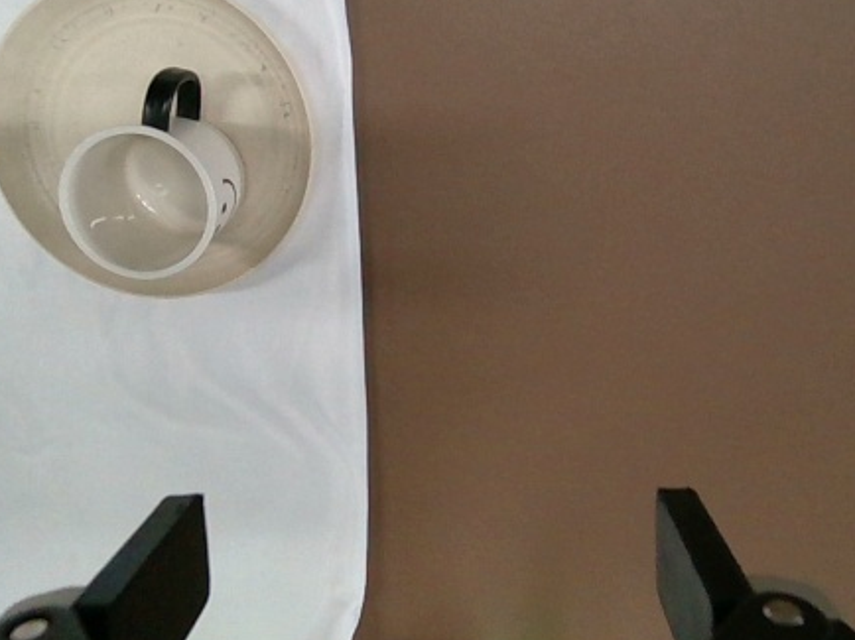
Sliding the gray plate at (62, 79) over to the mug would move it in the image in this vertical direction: down.
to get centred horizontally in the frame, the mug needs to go right.
